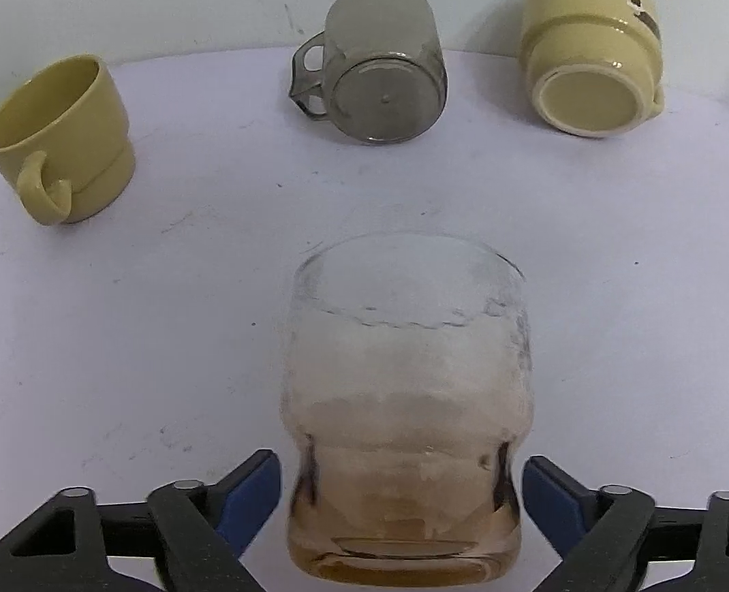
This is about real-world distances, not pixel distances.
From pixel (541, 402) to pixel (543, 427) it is 1.1 centimeters.
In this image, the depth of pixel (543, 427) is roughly 20.3 centimeters.
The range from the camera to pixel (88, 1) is 32.9 centimeters.
